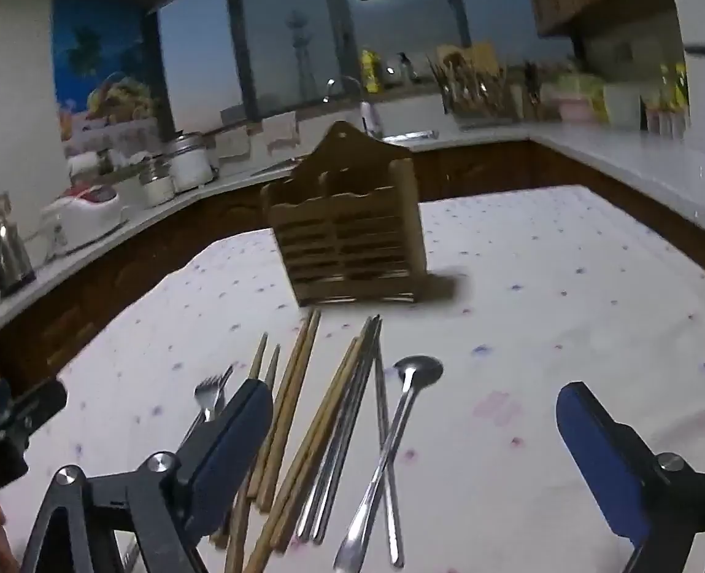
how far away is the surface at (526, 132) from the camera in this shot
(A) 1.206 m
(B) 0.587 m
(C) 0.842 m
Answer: (A) 1.206 m
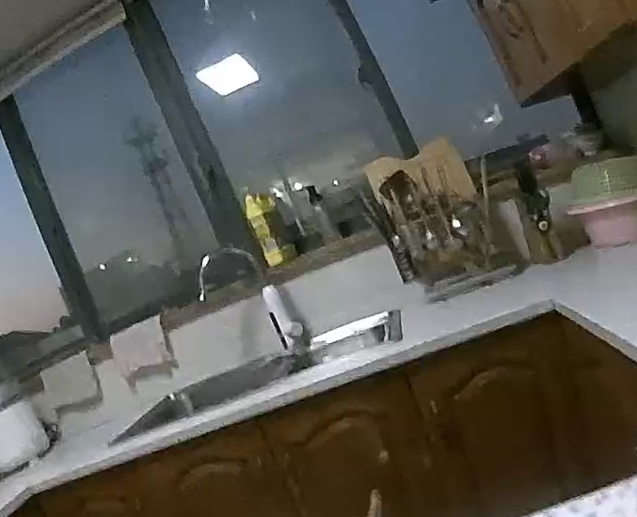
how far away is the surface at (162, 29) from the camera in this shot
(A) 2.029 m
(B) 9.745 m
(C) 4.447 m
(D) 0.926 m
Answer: (A) 2.029 m
